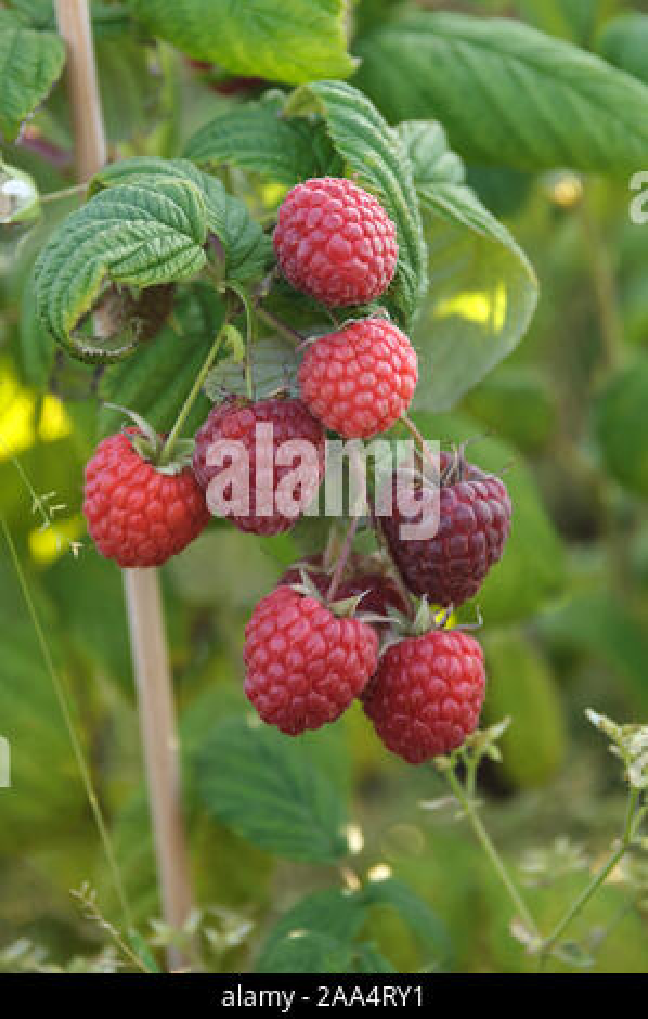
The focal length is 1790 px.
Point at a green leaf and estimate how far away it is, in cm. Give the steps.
Location: (462, 276)
Endpoints: (438, 124), (473, 384)
Size in the image = √((473 - 438)² + (384 - 124)²) = 262 px
Real size ≈ 4.7 cm
Depth = focal length · real size / size in the image = 1790 · 4.7 / 262 = 32.1 cm
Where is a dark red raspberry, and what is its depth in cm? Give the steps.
Location: (454, 536)
Endpoints: (419, 595), (488, 475)
Size in the image = √((488 - 419)² + (595 - 475)²) = 138 px
Real size ≈ 2.1 cm
Depth = focal length · real size / size in the image = 1790 · 2.1 / 138 = 27.2 cm
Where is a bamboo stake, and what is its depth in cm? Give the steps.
Location: (159, 744)
Endpoints: (141, 571), (180, 965)
Size in the image = √((180 - 141)² + (965 - 571)²) = 396 px
Real size ≈ 7.9 cm
Depth = focal length · real size / size in the image = 1790 · 7.9 / 396 = 35.7 cm
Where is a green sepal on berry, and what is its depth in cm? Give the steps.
Location: (157, 445)
Endpoints: (107, 406), (185, 467)
Size in the image = √((185 - 107)² + (467 - 406)²) = 99 px
Real size ≈ 1.5 cm
Depth = focal length · real size / size in the image = 1790 · 1.5 / 99 = 27.1 cm
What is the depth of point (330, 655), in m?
0.27
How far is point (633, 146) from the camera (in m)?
0.33
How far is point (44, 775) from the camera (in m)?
0.41
